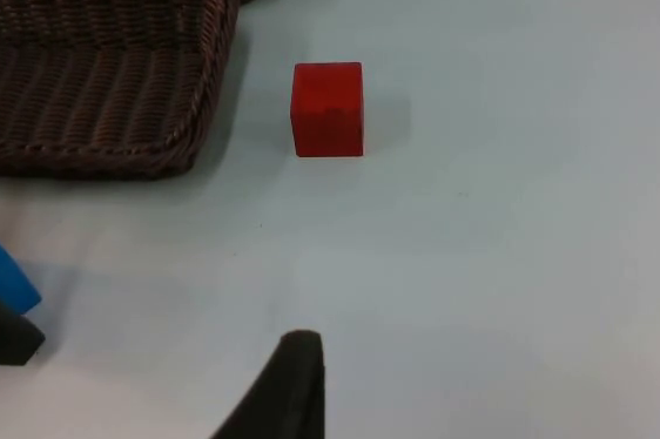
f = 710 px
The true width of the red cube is 2 inches.
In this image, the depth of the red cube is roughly 19 inches.
